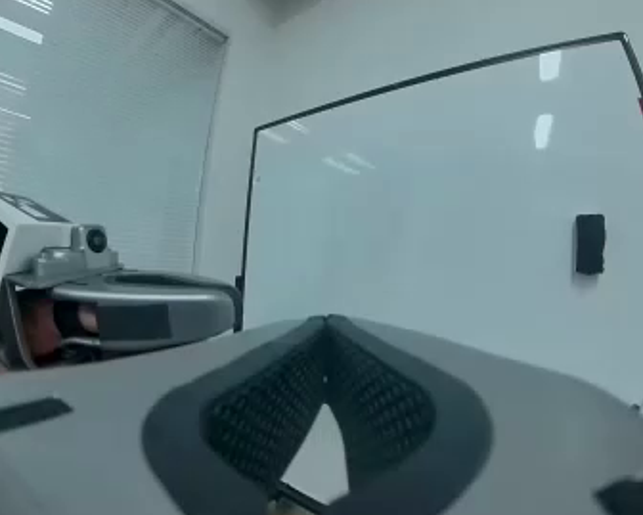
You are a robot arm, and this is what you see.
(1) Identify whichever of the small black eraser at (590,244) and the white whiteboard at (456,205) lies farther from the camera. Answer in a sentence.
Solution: Of the small black eraser at (590,244) and the white whiteboard at (456,205), the camera is farther from the white whiteboard.
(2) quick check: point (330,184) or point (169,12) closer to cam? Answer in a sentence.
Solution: Comparing how far point (330,184) and point (169,12) are from the camera, the nearer is point (330,184).
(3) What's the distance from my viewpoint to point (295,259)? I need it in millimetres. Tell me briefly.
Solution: Point (295,259) appears at a camera distance of 936 millimeters.
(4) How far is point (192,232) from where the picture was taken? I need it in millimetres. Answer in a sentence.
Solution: From where the picture was taken, point (192,232) is about 1328 millimeters away.
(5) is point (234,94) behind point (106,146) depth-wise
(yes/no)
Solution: Yes
